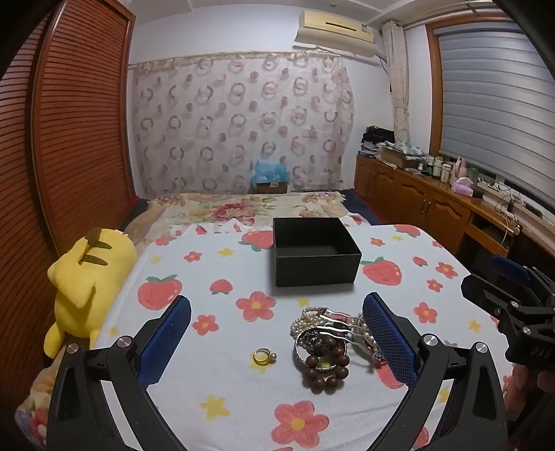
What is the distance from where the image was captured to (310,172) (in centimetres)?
221.5

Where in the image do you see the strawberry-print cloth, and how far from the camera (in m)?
(214,312), 0.273 m

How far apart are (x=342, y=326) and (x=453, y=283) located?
0.272 metres

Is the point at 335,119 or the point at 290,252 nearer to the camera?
the point at 290,252

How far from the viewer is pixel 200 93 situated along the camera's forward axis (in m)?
1.648

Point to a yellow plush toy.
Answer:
(86, 278)

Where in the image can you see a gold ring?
(263, 356)

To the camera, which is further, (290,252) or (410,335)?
(290,252)

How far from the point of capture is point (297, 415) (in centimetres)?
15.4

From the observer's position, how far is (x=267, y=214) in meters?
1.266

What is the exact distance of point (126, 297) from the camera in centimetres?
27.7

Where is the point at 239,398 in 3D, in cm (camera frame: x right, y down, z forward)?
(-3.9, 16.6, 17.0)

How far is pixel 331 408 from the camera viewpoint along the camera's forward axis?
15.9cm

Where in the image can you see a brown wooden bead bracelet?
(326,368)

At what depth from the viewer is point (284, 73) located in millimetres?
1678

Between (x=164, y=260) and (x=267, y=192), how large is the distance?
1.733 metres

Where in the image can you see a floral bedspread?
(242, 208)

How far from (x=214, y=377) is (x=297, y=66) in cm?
238.9

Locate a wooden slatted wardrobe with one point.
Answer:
(69, 121)

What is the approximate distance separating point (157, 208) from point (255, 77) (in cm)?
156.8

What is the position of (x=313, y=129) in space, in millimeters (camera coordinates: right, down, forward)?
(377, -1103, 2004)

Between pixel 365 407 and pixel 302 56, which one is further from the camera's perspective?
pixel 302 56

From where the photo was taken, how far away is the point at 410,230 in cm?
49.0
